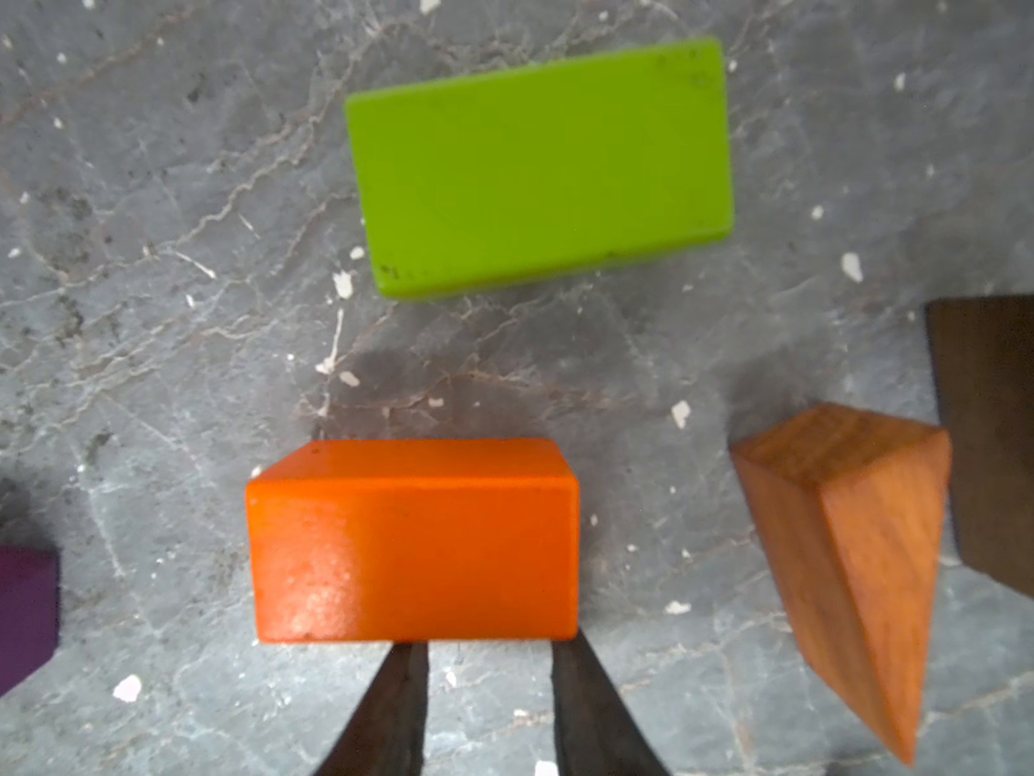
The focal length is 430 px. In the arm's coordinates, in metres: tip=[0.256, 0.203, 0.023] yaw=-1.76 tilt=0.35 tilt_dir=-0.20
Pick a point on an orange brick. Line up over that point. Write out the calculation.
Orange brick: at (415, 538)
Where the gripper would land: (499, 595)
Error right in the image ≈ -0.016 m
Error up in the image ≈ 0.029 m
Image right, in the arm's axes = (cos(yaw), sin(yaw)) = (cos(-1.76), sin(-1.76)) = (-0.188, -0.982)
Image up, in the arm's axes = (-sin(yaw), cos(yaw)) = (0.982, -0.188)
Move = error right × image right + error up × image up = -0.016 × (-0.188, -0.982) + 0.029 × (0.982, -0.188) = (0.031, 0.010) m
New position = tip + move = (0.256, 0.203) + (0.031, 0.010) = (0.287, 0.213) m
Distance to move = √(0.031² + 0.010²) = 0.033 m
Lined up already (within 0.02 m)? 0.033 ≥ 0.02, so no
